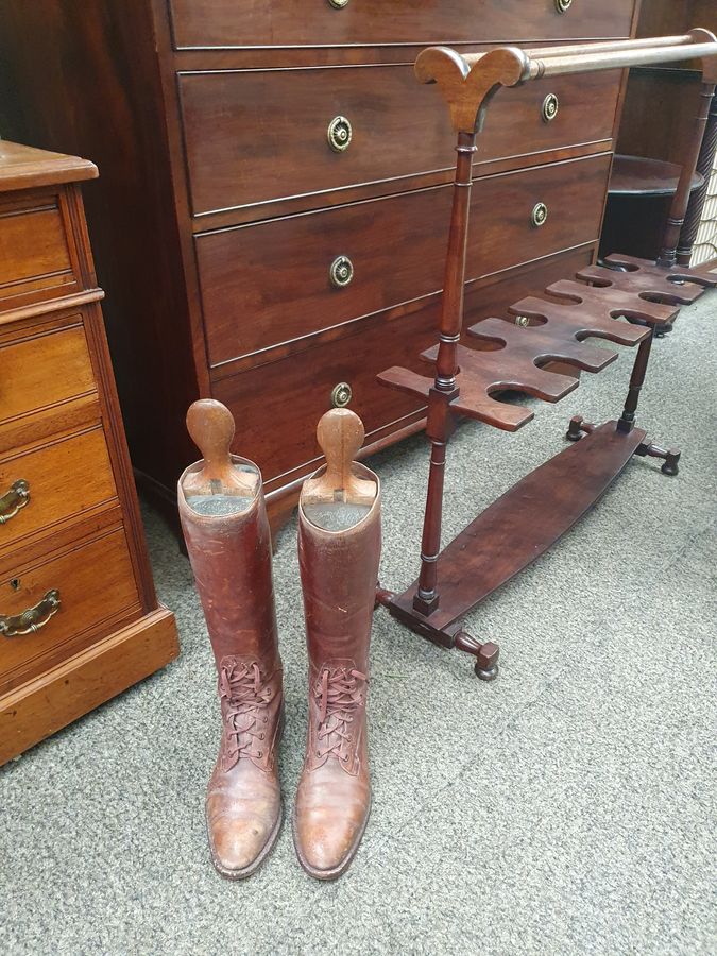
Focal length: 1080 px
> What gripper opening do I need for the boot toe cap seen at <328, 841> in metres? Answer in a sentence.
The real-world width of the boot toe cap seen at <328, 841> is close to 0.09 m.
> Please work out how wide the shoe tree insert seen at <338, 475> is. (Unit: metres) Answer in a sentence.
For the shoe tree insert seen at <338, 475>, the width is 0.08 m.
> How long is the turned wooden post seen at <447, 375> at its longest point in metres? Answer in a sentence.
The estimate for the length of the turned wooden post seen at <447, 375> is 0.58 m.
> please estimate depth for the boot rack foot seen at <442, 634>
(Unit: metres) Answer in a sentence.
The boot rack foot seen at <442, 634> appears at a camera distance of 1.46 m.
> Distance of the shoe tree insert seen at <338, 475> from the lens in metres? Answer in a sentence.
Looking through the camera, the shoe tree insert seen at <338, 475> is about 1.19 m away.
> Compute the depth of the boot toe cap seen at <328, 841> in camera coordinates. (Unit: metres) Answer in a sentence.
Judging by eye, the boot toe cap seen at <328, 841> is 1.19 m from the camera.
